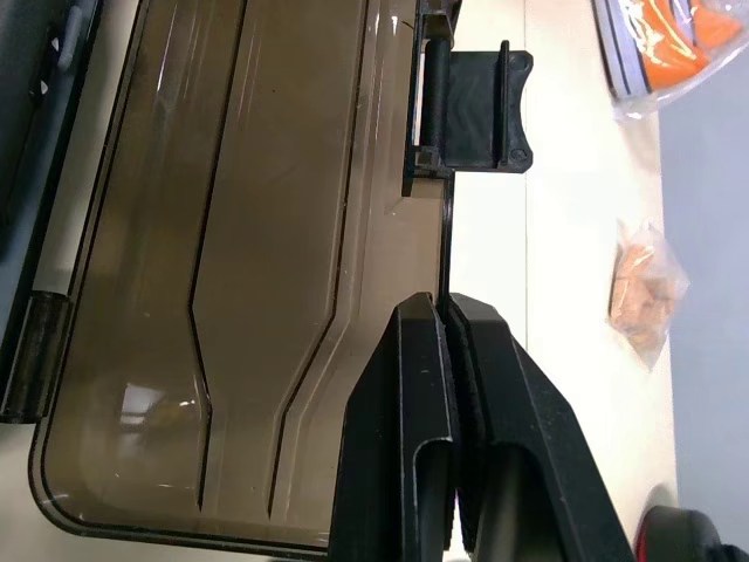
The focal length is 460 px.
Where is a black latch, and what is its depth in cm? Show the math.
Position in the image: (472, 90)
Edges: (410, 98), (519, 99)
Size in pixels = sqrt((519 - 410)^2 + (99 - 98)^2) = 109 px
Actual size ≈ 2.6 cm
Depth = focal length * actual size / size in pixels = 460 * 2.6 / 109 = 11.0 cm
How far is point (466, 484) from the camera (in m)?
0.06
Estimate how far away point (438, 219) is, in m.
0.12
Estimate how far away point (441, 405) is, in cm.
6.1
